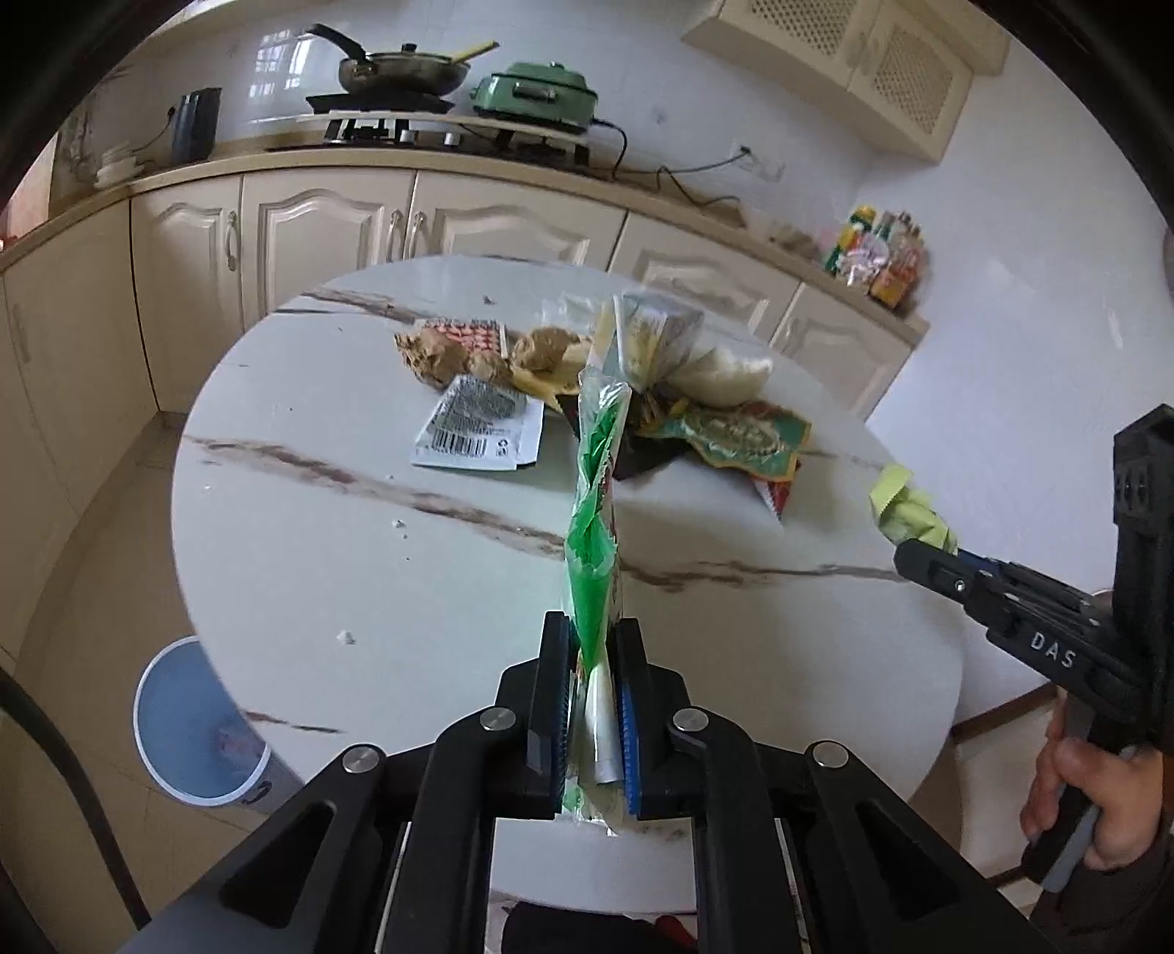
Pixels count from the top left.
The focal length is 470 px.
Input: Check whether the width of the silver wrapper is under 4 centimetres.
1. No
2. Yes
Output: 1. No
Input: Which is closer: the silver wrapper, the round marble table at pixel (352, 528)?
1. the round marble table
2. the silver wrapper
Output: 1. the round marble table
